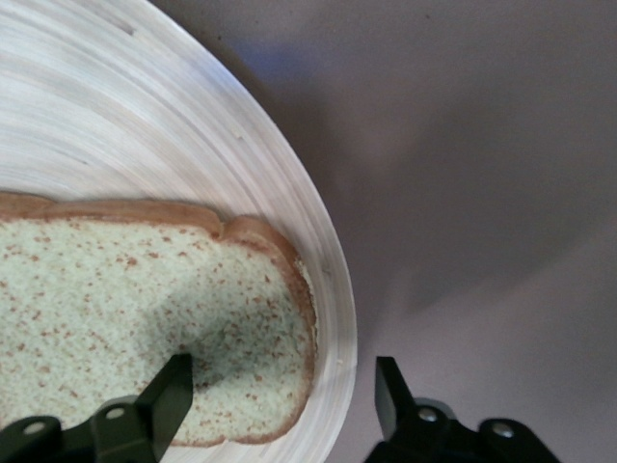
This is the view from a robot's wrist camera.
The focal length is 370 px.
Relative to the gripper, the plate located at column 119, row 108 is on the left.
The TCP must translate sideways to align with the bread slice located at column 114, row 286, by 0.063 m to the left.
